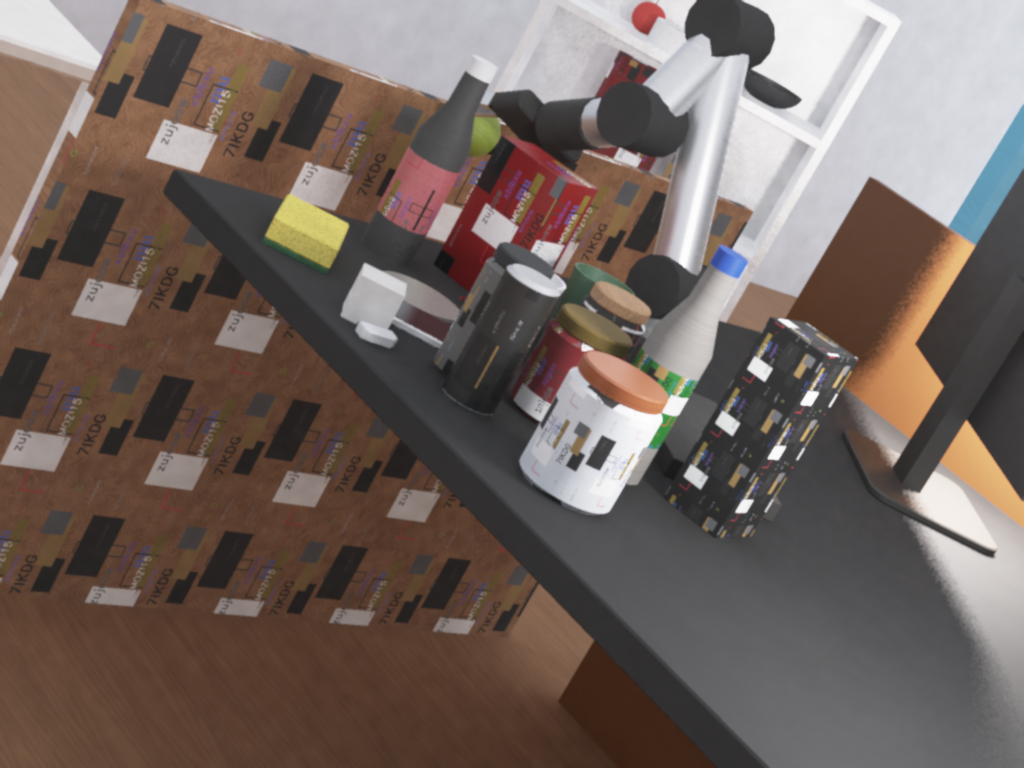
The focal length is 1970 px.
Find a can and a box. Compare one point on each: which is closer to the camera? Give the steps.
Can: pixel (500, 340), depth ~ 174.7 cm
Box: pixel (516, 210), depth ~ 210.9 cm
Compare the depths: 174.7 < 210.9
Answer: can
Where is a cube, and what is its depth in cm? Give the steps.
Position in the image: (374, 298)
Edges: (363, 321), (387, 274)
Size in pixels = sqrt((387 - 363)**2 + (321 - 274)**2) = 53 px
True size ~ 5.0 cm
Distance = focal length * true size / size in pixels = 1970 * 5.0 / 53 = 185.8 cm
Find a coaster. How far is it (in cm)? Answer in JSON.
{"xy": [427, 298], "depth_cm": 202.2}
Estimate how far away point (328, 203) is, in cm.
237.4
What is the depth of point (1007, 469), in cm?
210.1
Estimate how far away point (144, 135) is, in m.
2.171
